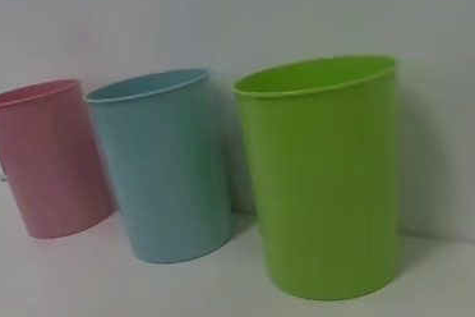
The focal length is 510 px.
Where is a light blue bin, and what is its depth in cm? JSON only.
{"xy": [162, 165], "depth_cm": 60.2}
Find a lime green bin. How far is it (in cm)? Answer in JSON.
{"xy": [323, 177], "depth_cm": 46.5}
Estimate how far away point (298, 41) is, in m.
0.590
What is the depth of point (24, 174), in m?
0.766
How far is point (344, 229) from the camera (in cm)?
48.6
